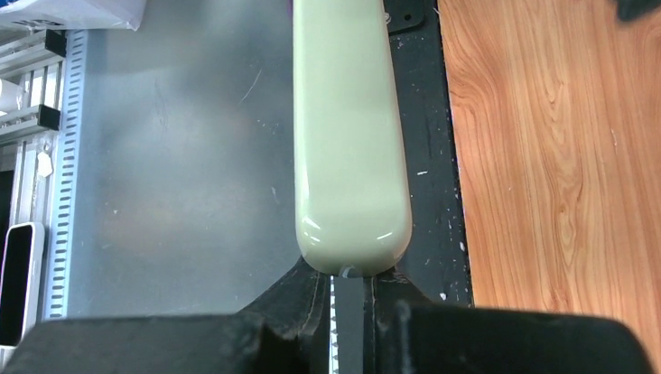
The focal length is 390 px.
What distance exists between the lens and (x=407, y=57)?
36.4cm

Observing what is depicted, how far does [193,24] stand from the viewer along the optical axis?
0.48m

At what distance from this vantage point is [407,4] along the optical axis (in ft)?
1.21

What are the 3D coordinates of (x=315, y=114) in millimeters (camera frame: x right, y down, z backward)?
(-4, -18, -98)

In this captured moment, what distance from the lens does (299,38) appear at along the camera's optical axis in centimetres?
11.0

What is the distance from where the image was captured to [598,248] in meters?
0.28

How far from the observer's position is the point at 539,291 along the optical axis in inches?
11.40

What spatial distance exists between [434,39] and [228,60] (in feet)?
0.76

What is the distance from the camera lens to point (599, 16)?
30.9cm

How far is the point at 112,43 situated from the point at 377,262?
0.58m

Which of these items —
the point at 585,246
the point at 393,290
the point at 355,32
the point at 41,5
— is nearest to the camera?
the point at 393,290

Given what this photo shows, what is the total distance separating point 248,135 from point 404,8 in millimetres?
202

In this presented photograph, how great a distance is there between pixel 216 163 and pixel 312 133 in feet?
1.17

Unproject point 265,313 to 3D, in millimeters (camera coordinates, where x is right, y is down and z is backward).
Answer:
(-12, 24, -73)

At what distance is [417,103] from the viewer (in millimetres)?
352

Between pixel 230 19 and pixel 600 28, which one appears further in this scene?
pixel 230 19

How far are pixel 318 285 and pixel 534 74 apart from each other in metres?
0.31

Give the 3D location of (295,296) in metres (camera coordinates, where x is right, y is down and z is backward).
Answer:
(-0.007, 0.024, -0.084)

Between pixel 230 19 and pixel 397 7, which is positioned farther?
pixel 230 19

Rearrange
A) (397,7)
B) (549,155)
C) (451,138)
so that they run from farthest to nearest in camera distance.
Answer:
(397,7) → (451,138) → (549,155)

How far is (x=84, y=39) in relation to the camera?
55.8 centimetres

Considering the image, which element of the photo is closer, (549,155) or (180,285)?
(549,155)

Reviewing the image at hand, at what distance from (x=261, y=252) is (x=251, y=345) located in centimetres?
36.0
